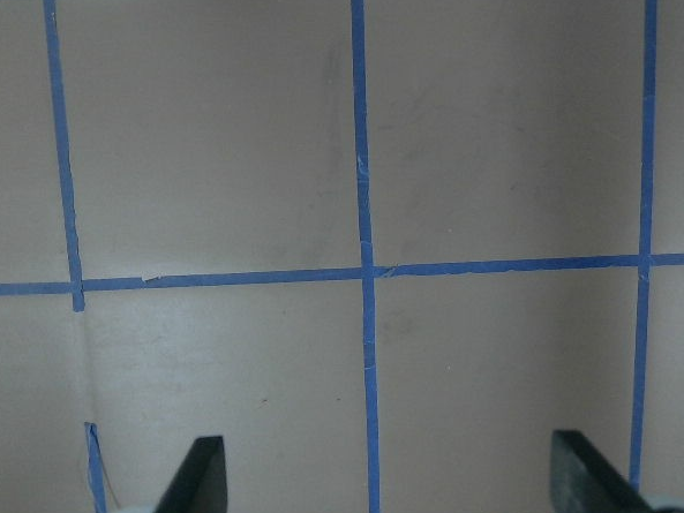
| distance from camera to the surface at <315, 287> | 18.1 inches |
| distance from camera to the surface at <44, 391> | 18.4 inches |
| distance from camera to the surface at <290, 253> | 17.9 inches |
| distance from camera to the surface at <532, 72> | 17.1 inches |
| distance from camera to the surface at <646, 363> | 18.7 inches |
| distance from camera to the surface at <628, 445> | 19.1 inches |
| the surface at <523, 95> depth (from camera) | 17.2 inches |
